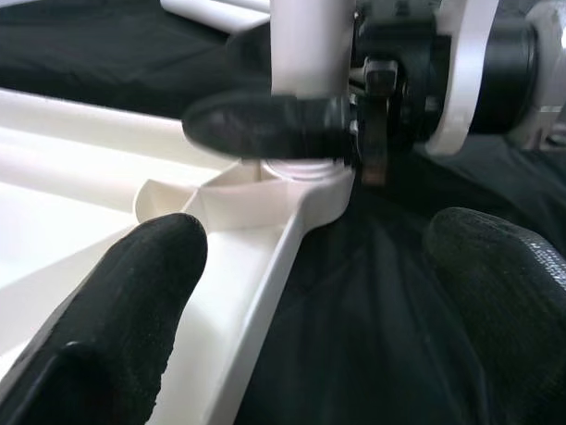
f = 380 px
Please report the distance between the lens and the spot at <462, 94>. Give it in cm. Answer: 13.4
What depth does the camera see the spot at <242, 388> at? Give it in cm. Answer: 15.0
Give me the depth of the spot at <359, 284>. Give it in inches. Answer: 7.8
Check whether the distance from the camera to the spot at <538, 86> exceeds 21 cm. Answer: Nope.
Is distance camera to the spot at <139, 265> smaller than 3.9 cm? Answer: Nope.
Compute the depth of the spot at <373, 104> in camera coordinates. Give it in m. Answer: 0.147
